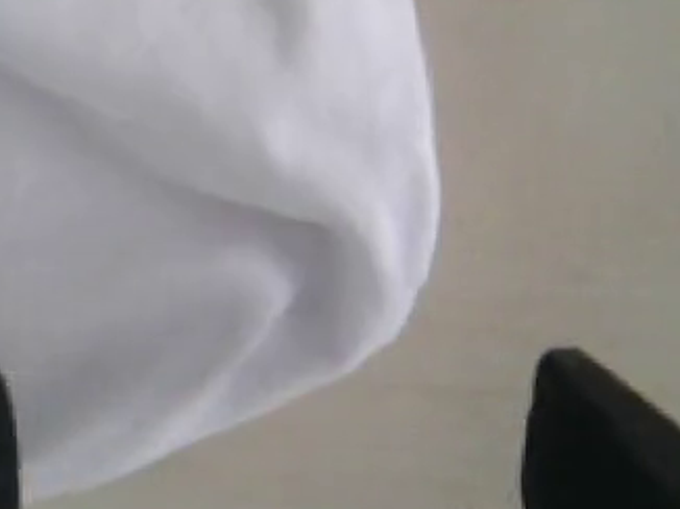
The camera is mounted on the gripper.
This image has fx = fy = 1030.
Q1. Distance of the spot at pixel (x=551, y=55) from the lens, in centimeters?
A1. 15.0 cm.

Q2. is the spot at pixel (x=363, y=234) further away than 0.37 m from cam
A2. No.

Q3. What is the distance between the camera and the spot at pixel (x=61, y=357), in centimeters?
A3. 18.9 cm.

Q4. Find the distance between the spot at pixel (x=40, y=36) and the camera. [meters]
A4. 0.162 m.

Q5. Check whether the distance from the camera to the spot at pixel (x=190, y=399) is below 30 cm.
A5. Yes.

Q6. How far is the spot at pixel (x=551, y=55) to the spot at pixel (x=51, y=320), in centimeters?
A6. 10.0 cm.

